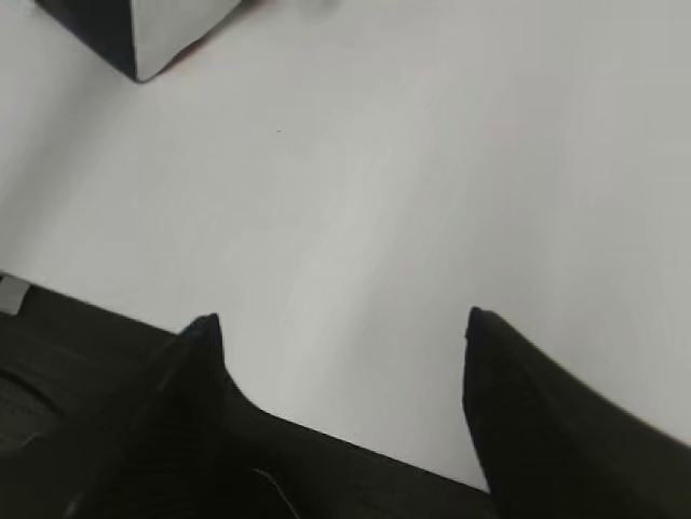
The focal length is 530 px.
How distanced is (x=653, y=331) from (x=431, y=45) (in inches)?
9.52

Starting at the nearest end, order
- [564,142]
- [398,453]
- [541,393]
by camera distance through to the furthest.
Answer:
[541,393]
[398,453]
[564,142]

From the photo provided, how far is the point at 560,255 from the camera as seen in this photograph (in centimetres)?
33.4

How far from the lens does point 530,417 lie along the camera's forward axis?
0.085 metres

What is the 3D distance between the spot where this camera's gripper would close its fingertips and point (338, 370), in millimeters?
204

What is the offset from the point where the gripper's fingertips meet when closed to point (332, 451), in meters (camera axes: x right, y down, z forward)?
(-0.008, 0.094, 0.180)

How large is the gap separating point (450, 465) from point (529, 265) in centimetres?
12.9

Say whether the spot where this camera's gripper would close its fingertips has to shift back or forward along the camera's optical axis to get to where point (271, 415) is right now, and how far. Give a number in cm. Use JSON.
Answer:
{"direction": "forward", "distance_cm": 18.9}

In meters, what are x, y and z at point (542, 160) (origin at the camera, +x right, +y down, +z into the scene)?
(0.130, -0.053, 0.356)

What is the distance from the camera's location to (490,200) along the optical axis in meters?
0.349

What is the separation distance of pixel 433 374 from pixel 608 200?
0.527 ft

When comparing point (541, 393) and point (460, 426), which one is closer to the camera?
point (541, 393)

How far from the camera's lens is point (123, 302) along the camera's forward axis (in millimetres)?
339

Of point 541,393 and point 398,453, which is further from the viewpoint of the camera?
point 398,453

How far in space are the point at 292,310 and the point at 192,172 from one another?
122 millimetres

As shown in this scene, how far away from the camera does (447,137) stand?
36.6 centimetres

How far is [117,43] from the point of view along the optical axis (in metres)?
0.375

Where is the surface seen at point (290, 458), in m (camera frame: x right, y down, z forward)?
(-0.032, 0.123, 0.300)

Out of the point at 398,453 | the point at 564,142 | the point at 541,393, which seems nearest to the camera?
the point at 541,393

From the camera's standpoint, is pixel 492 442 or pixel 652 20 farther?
pixel 652 20

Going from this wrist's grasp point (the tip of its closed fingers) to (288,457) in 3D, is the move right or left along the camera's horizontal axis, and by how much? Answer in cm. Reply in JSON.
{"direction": "left", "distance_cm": 3.2}

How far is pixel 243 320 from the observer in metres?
0.331

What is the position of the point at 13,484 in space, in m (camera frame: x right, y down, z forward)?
(-0.039, 0.028, 0.062)

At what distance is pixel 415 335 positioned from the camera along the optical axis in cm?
32.3

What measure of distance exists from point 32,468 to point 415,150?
0.323m

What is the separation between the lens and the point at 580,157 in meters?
0.355

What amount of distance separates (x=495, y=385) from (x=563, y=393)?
0.017 meters
